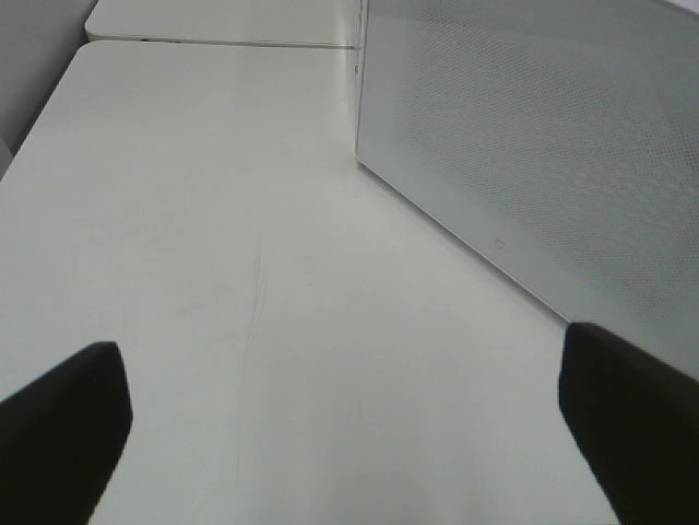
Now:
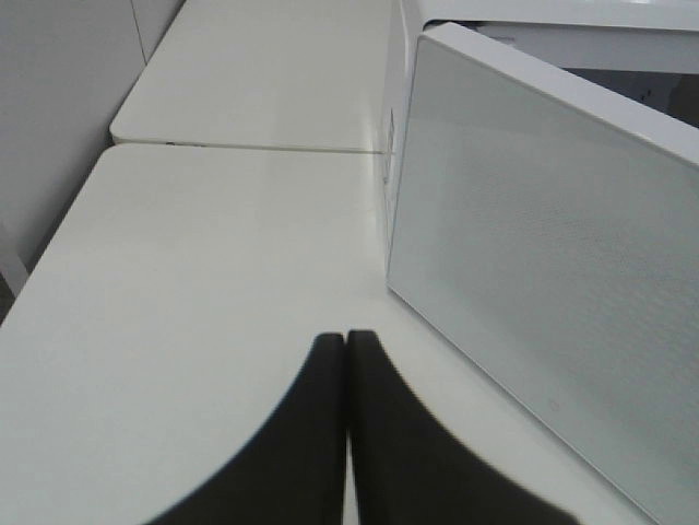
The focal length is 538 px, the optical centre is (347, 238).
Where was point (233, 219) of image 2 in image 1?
[209, 106]
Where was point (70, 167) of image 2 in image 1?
[47, 61]
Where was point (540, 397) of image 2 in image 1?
[490, 242]
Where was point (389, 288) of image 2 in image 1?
[358, 162]
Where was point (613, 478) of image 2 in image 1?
[552, 306]
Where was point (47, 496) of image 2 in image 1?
[46, 329]
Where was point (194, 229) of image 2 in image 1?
[172, 115]
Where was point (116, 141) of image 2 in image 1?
[91, 38]
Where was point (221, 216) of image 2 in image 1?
[197, 103]
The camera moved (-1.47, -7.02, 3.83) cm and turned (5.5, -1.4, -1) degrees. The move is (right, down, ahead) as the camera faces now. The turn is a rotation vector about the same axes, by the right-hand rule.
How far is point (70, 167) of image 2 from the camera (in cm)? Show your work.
Match in image 1: (47, 61)
Lens distortion: small
Corrected for the turn = (47, 61) rotated by (-5.5, 1.4, 1) degrees = (74, 114)
Shift in y = 114 - 167 = -53 px
Pixels from centre = 114 - 238 = -124 px
Depth = (focal length * move down - pixels from centre * move ahead) / shift = (538 * (-7.02) - (-124) * 3.83) / (-53) = (-3776.76 - (-474.92)) / (-53) = -3301.84 / (-53) = 62.3 cm
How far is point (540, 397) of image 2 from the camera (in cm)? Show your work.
Match in image 1: (490, 242)
Lens distortion: small
Corrected for the turn = (490, 242) rotated by (-5.5, 1.4, 1) degrees = (504, 297)
Shift in y = 297 - 397 = -100 px
Pixels from centre = 297 - 238 = 59 px
Depth = (focal length * move down - pixels from centre * move ahead) / shift = (538 * (-7.02) - 59 * 3.83) / (-100) = (-3776.76 - 225.97) / (-100) = -4002.73 / (-100) = 40.0 cm
